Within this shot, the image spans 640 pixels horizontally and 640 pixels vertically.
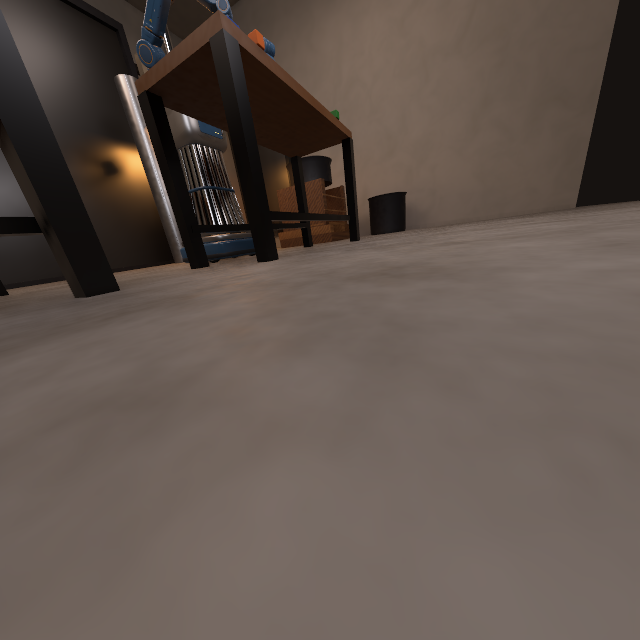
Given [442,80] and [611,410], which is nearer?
[611,410]

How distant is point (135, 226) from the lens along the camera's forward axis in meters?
3.206

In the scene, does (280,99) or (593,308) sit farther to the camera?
(280,99)

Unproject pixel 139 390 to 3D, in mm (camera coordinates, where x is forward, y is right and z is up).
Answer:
(132, -103, -40)

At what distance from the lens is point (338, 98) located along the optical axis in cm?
372.0

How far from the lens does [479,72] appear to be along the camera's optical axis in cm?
294.6

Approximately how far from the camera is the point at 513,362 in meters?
0.111

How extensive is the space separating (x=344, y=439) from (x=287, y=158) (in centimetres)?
514.7

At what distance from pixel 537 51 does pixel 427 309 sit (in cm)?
467.0

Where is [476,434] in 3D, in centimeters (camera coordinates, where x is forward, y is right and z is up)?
(7.7, 5.2, -3.8)

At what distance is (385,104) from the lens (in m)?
3.481

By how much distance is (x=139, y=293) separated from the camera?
1.842 ft

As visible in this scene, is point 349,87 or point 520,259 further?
point 349,87

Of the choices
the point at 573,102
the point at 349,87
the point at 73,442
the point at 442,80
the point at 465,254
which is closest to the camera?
the point at 73,442

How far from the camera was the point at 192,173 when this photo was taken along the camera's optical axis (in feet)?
5.155

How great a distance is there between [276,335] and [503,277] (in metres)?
0.256

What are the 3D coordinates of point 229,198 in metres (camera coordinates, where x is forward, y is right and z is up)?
(1.721, -0.672, 0.903)

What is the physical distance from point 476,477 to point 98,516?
0.109m

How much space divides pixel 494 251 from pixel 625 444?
0.478 meters

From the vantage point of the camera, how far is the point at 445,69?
10.077 feet

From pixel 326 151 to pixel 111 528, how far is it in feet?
16.490

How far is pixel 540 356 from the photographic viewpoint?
112 mm

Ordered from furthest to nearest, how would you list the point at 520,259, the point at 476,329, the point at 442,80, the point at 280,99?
the point at 442,80, the point at 280,99, the point at 520,259, the point at 476,329
